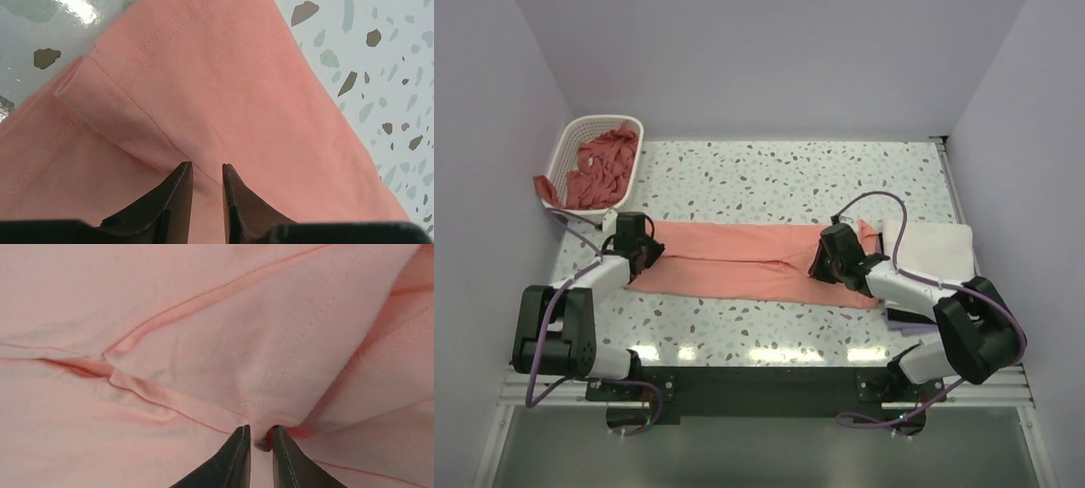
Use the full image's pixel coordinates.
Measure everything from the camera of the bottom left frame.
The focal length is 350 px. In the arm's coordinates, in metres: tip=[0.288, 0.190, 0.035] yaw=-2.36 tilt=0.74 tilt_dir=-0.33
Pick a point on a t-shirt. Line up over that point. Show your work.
T-shirt: at (195, 263)
Spot straight below the gripper: (265, 431)
Error right in the image ≈ -0.031 m
Error up in the image ≈ 0.072 m
Image right, in the arm's axes = (cos(yaw), sin(yaw)) = (cos(-2.36), sin(-2.36)) = (-0.710, -0.704)
Image up, in the arm's axes = (-sin(yaw), cos(yaw)) = (0.704, -0.710)
Move = error right × image right + error up × image up = -0.031 × (-0.710, -0.704) + 0.072 × (0.704, -0.710) = (0.073, -0.029) m
New position = tip + move = (0.288, 0.190) + (0.073, -0.029) = (0.361, 0.161) m
Length of the move = √(0.073² + (-0.029)²) = 0.079 m
Lined up before the move (within 0.02 m)? 0.079 ≥ 0.02, so no
